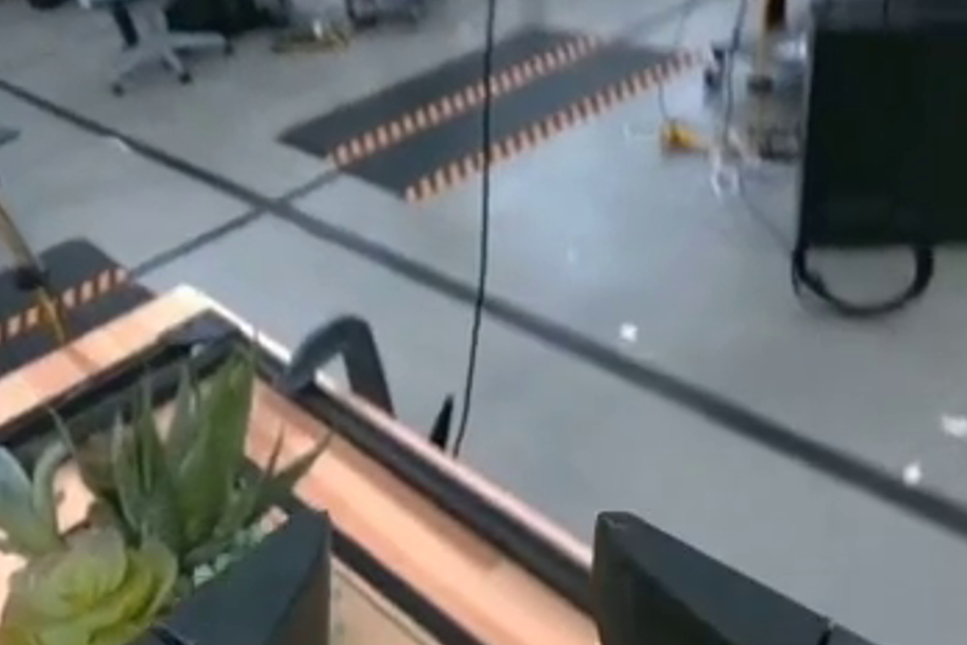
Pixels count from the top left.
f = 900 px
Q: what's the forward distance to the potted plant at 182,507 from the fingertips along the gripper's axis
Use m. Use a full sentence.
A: The approach-axis offset between the TCP and the potted plant at 182,507 is 0.197 m.
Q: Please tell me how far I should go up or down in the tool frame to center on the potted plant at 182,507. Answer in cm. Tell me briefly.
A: It's 9.9 cm down in the gripper's frame.
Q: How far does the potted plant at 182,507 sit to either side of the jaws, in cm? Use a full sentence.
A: The side-to-side move that centers the gripper on the potted plant at 182,507 is 8.5 cm to the left.
